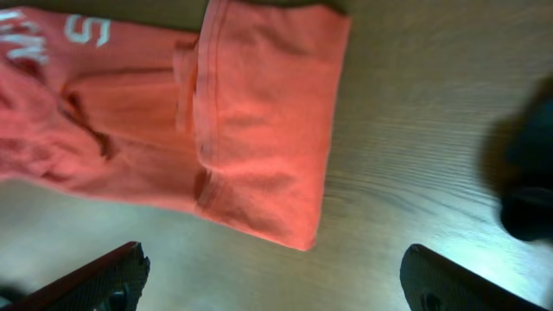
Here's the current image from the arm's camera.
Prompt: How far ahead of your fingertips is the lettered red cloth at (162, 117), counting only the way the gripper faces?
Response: approx. 6.8 in

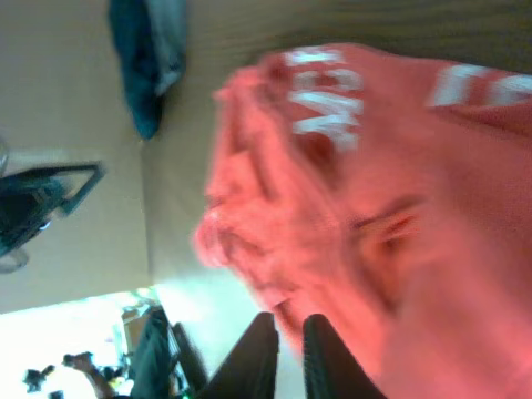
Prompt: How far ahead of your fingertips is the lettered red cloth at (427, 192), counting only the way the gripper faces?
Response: approx. 2.4 in

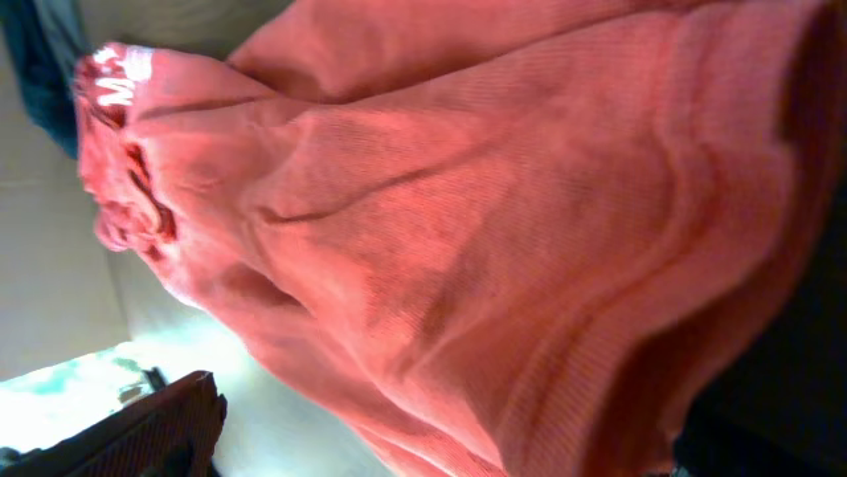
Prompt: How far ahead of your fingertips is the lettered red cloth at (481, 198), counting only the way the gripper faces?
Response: approx. 0.7 in

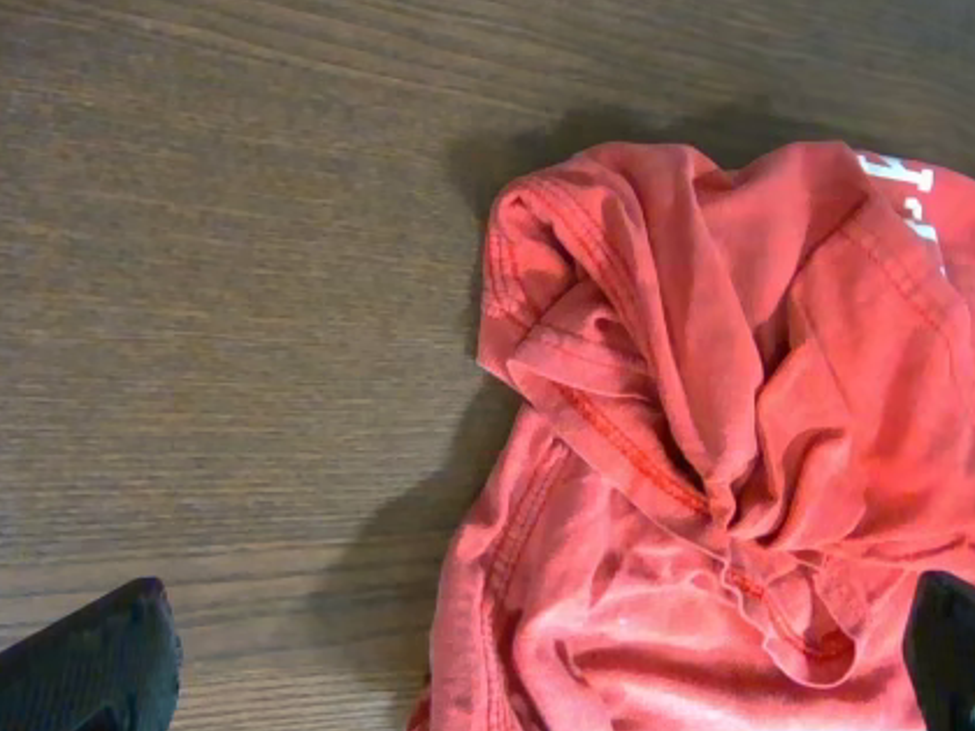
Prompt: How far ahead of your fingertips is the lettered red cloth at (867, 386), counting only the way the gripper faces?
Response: approx. 5.6 in

